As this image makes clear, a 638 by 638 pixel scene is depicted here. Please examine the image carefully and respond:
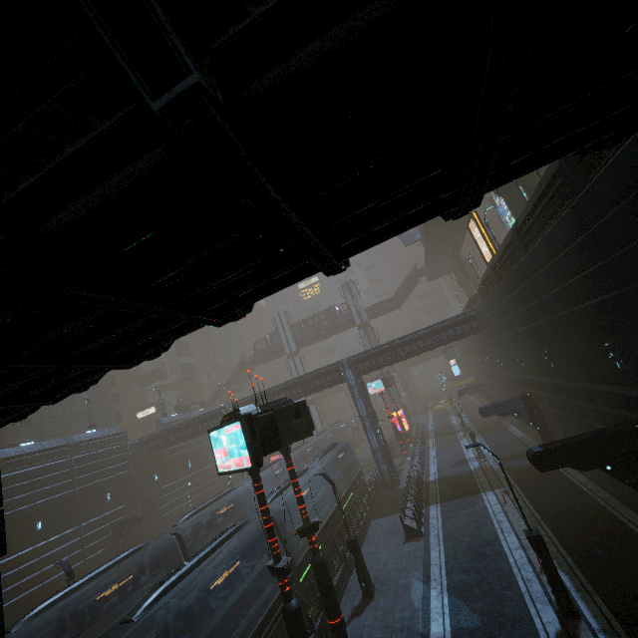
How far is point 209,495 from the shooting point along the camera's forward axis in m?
44.2

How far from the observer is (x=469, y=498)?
68.9ft

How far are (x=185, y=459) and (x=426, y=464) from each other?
30982 millimetres

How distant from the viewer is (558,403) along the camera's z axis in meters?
17.5

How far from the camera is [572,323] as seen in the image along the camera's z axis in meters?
12.3

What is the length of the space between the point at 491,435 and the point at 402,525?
18.3 meters

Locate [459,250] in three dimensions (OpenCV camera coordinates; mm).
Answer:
(21336, -10402, 48594)

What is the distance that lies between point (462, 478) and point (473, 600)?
13663 millimetres

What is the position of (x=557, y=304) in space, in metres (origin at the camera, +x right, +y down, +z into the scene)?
(9.61, -0.58, 12.84)

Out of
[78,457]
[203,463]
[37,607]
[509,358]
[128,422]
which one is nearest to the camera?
[37,607]

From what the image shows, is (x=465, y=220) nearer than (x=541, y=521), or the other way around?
(x=541, y=521)

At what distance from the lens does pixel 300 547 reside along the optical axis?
55.0ft

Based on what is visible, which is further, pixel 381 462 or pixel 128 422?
pixel 128 422

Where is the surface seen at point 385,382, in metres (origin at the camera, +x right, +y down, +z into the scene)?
(7.60, 7.26, 36.59)

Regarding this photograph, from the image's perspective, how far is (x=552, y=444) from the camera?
36.9 ft

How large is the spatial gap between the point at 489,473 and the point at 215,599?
2031 centimetres

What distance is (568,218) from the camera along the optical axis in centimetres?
981

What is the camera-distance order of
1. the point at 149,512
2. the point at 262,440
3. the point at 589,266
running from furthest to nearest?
1. the point at 149,512
2. the point at 589,266
3. the point at 262,440

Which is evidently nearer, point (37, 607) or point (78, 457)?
point (37, 607)

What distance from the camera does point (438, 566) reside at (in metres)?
15.2

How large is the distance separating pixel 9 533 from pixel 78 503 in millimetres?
5195

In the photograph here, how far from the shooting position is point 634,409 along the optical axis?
10672mm

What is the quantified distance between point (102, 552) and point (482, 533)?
33228 mm
